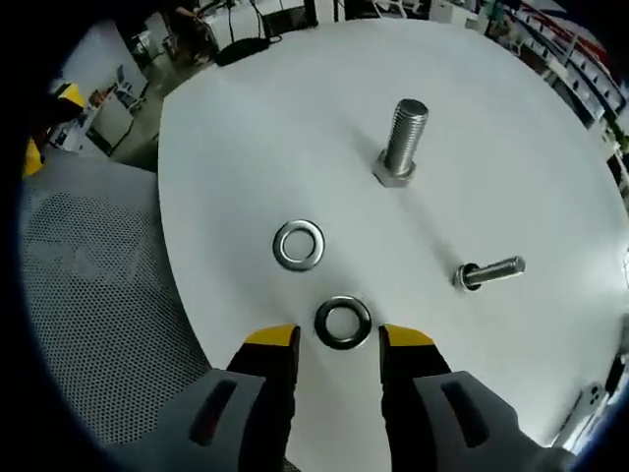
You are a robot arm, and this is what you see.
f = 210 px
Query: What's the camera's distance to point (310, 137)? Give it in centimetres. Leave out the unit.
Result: 17
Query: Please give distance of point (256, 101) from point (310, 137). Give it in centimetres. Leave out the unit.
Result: 10
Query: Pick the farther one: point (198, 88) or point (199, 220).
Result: point (198, 88)
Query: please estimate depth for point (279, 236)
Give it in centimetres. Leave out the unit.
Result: 15
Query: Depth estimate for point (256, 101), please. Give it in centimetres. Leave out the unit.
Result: 20
